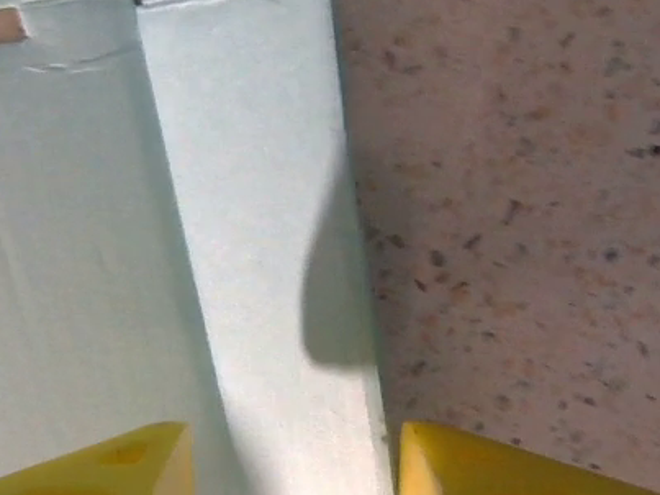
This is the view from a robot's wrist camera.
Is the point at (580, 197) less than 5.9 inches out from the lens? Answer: Yes
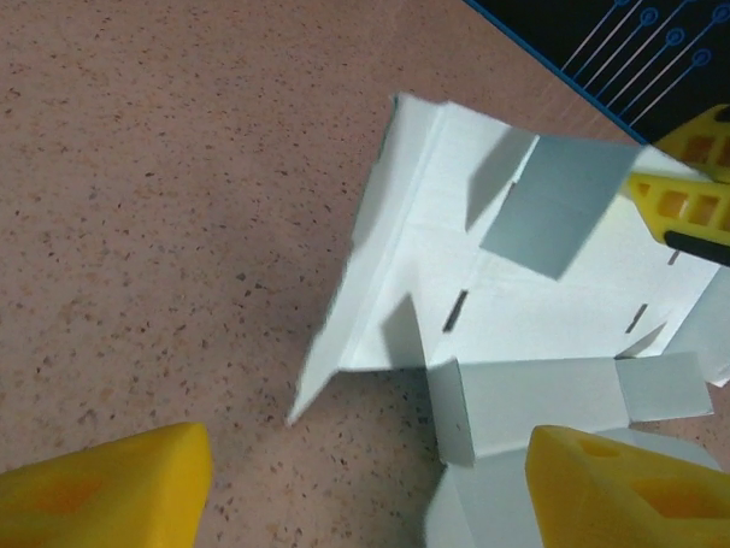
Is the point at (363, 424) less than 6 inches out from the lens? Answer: No
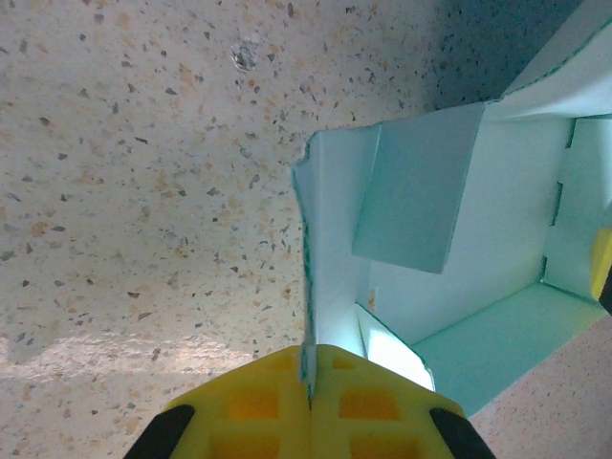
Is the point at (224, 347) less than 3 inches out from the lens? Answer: No
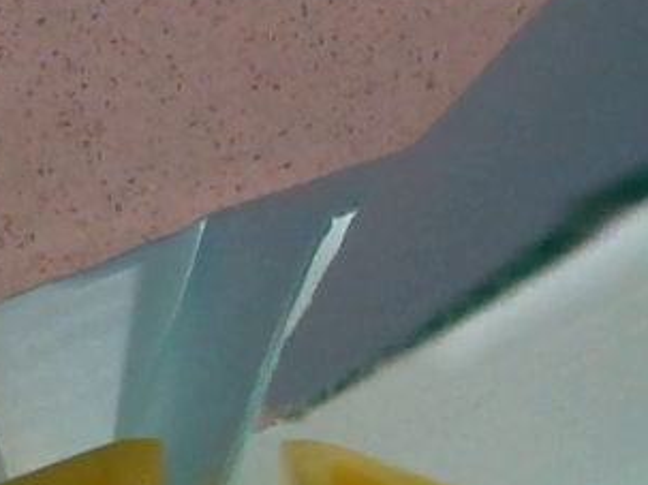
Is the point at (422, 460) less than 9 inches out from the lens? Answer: Yes
